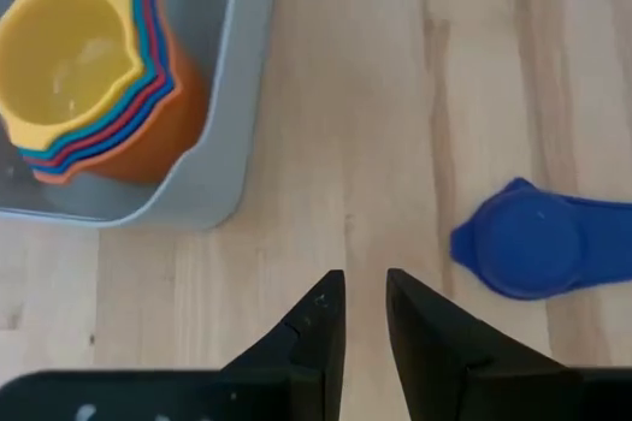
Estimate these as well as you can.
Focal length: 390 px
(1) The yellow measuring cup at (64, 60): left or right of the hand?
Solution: Left.
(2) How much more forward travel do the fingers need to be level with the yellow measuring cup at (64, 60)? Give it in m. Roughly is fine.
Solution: 0.09 meters.
